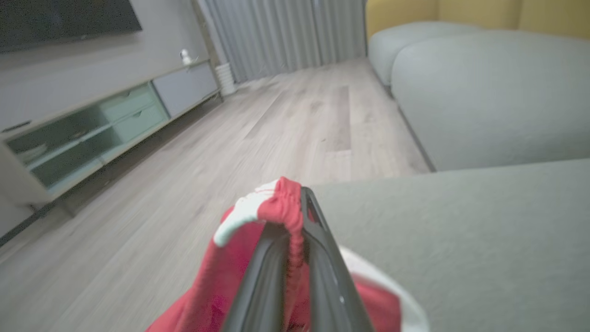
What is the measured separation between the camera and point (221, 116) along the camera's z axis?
7.103 ft

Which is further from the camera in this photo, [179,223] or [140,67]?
[140,67]

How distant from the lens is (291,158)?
3.903 feet

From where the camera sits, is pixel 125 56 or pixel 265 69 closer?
pixel 125 56

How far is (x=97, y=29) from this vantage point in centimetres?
157.2

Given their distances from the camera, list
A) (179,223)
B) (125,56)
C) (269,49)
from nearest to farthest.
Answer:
(179,223) → (125,56) → (269,49)

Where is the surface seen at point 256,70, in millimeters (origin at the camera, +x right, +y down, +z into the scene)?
(-618, -1654, 3473)

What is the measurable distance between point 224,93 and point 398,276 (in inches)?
121.89

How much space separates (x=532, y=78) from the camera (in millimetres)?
491

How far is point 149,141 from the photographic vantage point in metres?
2.03

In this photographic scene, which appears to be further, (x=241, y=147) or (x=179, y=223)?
(x=241, y=147)

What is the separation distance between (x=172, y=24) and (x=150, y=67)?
0.67 meters

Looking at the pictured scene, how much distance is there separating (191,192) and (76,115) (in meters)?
1.01

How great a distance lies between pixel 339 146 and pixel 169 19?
2.49 metres

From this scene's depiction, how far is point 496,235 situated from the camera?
20.1 cm

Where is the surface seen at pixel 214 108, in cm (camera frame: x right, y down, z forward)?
(-91.7, -77.8, 252.3)

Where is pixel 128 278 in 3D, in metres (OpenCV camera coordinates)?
(-0.582, 0.353, 0.758)

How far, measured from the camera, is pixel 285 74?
3261 millimetres

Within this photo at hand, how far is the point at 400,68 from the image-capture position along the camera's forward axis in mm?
1103

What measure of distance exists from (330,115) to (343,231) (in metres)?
1.39

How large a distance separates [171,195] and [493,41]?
155.6cm

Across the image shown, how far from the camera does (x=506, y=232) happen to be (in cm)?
20.1

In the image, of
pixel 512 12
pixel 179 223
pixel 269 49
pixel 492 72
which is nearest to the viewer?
pixel 492 72
